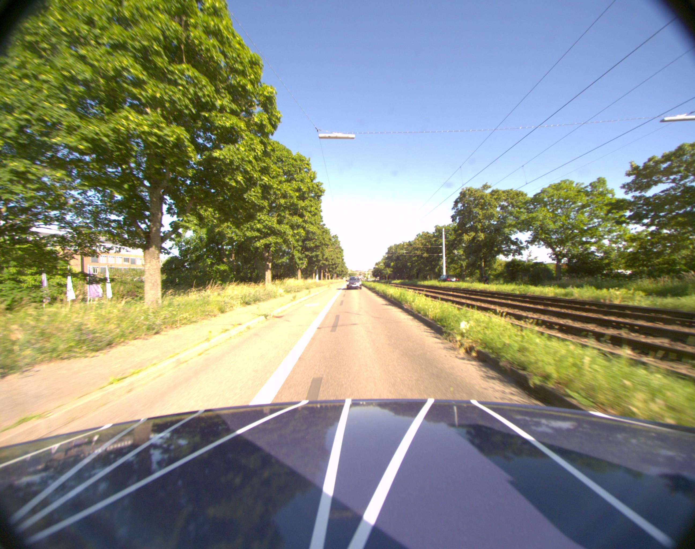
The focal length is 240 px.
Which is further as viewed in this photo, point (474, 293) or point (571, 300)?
point (474, 293)

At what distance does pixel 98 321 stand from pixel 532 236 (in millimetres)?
38864

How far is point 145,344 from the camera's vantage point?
5.88 meters

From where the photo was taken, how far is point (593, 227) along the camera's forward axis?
25.1m

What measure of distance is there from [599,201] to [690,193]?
9891mm

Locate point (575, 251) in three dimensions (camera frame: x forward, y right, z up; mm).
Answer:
(25933, 24110, 2792)

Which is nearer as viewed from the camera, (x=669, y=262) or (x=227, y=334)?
(x=227, y=334)

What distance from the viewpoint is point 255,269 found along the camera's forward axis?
87.3 ft

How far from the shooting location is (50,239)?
1076 cm

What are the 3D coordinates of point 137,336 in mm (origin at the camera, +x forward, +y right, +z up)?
(5831, -5043, -1409)

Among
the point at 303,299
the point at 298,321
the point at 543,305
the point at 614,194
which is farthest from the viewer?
the point at 614,194

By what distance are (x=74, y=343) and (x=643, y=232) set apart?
131 ft

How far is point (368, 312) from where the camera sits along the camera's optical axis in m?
10.8

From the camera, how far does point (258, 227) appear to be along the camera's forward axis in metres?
15.9

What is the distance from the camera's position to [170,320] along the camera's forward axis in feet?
23.4

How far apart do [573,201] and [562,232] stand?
3.14 metres

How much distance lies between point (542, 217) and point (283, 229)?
24.8 meters

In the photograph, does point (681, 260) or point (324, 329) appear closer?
point (324, 329)

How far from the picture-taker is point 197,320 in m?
8.06

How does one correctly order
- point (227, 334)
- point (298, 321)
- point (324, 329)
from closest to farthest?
point (227, 334), point (324, 329), point (298, 321)

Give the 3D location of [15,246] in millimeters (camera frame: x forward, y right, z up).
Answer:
(9136, -12482, 1156)

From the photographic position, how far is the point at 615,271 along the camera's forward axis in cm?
2497

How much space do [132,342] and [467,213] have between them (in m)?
36.7
